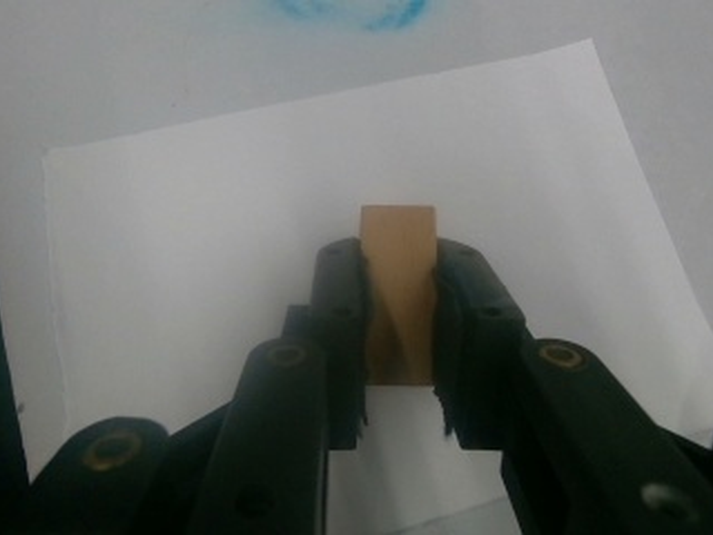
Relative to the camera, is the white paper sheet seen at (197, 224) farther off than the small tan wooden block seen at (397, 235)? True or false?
True.
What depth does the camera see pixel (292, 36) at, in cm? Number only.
13.1
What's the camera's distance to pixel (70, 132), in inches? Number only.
4.7
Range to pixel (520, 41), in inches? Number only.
5.4
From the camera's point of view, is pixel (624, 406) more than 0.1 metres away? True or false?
False.
